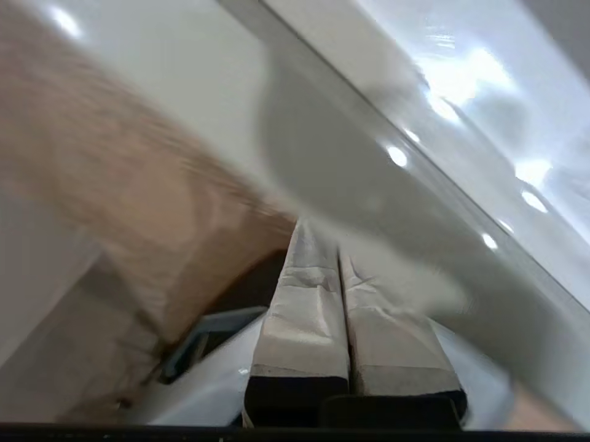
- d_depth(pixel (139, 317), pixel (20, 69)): 22.5 cm
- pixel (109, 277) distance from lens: 89.6 cm
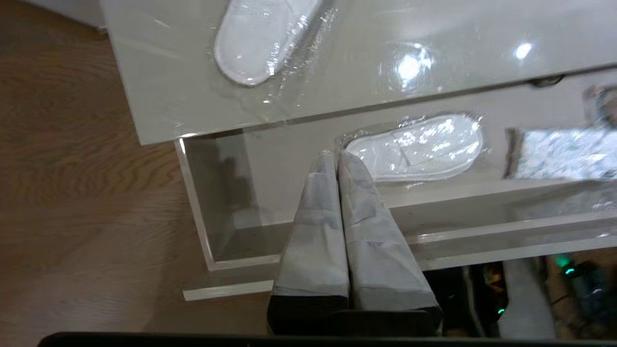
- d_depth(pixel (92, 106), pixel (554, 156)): 53.1 cm
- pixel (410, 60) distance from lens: 43.3 cm
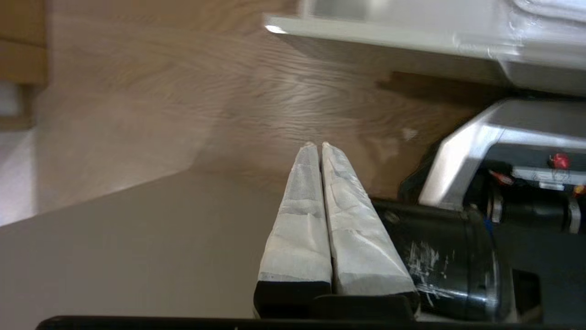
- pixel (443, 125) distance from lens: 91.2 cm
